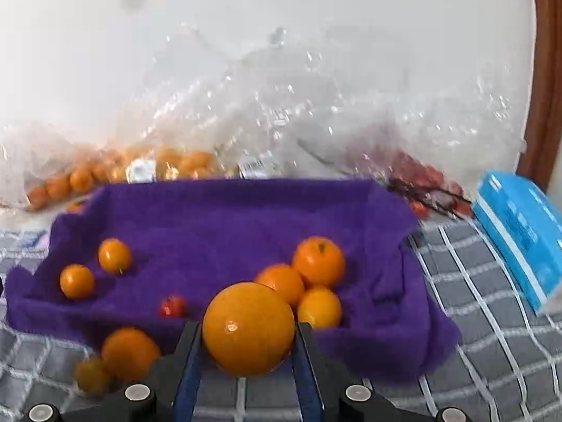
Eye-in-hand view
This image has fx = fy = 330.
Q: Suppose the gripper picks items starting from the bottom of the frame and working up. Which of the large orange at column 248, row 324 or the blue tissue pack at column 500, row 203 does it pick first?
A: The large orange.
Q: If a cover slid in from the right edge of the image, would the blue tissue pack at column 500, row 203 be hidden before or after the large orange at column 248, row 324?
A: Before.
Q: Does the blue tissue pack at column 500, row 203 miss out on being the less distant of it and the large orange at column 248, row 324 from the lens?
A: Yes.
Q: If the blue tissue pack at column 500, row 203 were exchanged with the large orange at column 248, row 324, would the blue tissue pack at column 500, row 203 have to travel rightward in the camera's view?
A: No.
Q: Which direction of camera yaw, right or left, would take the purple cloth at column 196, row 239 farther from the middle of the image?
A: Right.
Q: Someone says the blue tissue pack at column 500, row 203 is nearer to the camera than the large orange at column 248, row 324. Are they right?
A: No.
